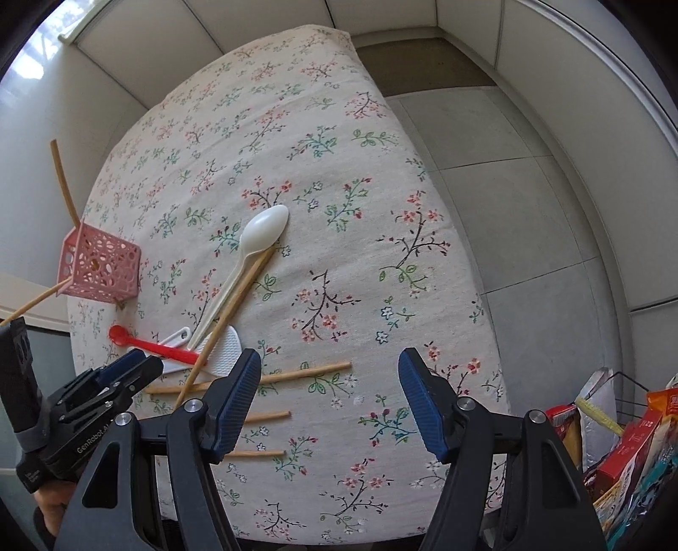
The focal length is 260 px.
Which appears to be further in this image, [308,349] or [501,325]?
[501,325]

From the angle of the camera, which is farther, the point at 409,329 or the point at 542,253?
the point at 542,253

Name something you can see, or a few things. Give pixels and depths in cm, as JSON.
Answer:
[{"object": "tiled floor", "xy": [529, 190], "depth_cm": 46.1}, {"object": "table", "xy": [339, 178], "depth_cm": 21.6}]

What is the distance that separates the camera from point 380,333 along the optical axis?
0.18 m

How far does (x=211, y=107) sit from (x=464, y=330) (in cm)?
45.3

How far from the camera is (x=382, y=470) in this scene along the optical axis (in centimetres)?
16.3

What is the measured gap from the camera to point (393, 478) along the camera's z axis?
159mm

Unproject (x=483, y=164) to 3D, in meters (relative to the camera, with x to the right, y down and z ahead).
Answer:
(0.371, -0.298, 0.503)

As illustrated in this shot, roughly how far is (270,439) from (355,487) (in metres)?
0.08

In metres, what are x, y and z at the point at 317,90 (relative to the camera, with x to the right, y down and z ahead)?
(-0.017, -0.243, 0.255)

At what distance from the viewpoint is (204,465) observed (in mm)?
52

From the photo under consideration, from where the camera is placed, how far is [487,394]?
15.4 centimetres

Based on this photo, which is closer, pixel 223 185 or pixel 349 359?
pixel 349 359

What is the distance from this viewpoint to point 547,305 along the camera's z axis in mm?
411

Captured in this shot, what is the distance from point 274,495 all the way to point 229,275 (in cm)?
21.2

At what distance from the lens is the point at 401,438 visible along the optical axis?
0.543 feet

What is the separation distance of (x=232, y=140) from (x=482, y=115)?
67.9 cm

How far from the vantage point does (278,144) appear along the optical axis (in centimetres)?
24.4
